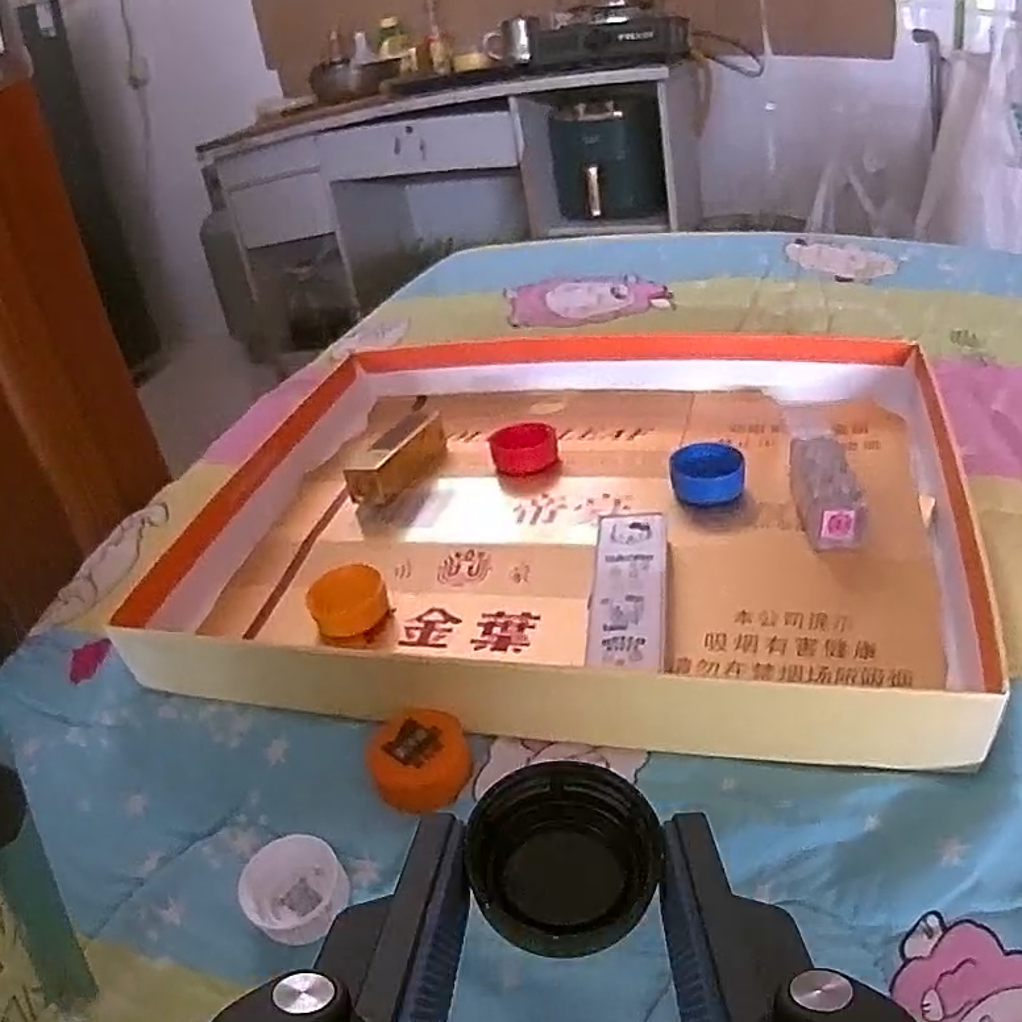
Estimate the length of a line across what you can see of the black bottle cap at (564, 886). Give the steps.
Actual span ≈ 3.1 cm
Endpoints: (564, 761), (564, 956)
Span in the image = 956 - 761 = 195 px
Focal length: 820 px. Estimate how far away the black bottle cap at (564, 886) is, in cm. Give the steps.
Depth = focal length * actual span / span in the image = 820 * 3.1 / 195 = 13.0 cm
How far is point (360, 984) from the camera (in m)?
0.083
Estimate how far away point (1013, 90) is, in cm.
102.2
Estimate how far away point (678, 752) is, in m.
0.232
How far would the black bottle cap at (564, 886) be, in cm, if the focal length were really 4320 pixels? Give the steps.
Depth = focal length * actual span / span in the image = 4320 * 3.1 / 195 = 68.7 cm
